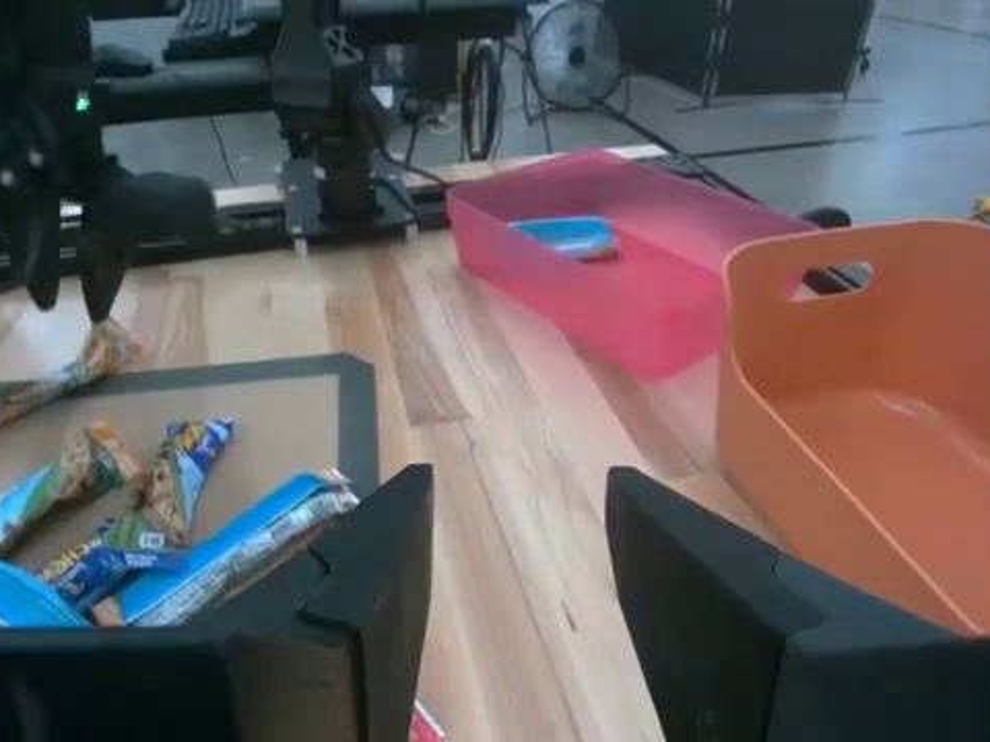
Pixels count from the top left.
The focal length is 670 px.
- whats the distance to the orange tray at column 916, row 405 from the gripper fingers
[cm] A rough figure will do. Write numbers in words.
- forty-two centimetres
